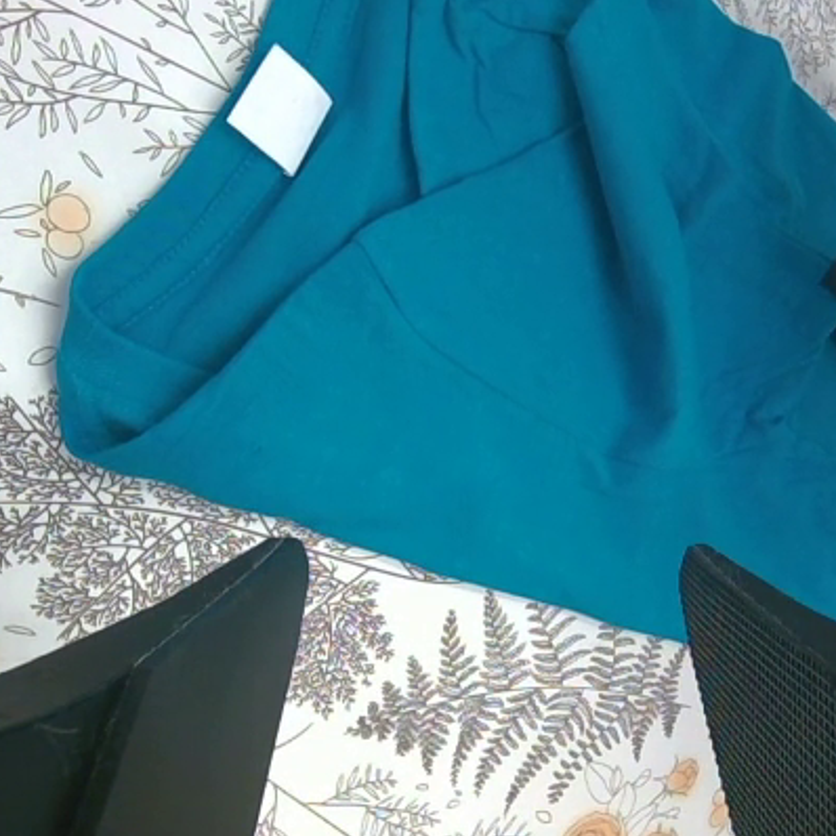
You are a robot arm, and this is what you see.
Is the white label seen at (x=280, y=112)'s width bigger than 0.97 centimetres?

yes

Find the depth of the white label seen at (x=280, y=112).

22.6 centimetres

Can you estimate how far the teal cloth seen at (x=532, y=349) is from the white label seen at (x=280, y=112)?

10.8 centimetres

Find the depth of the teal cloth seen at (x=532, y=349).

28.2 centimetres

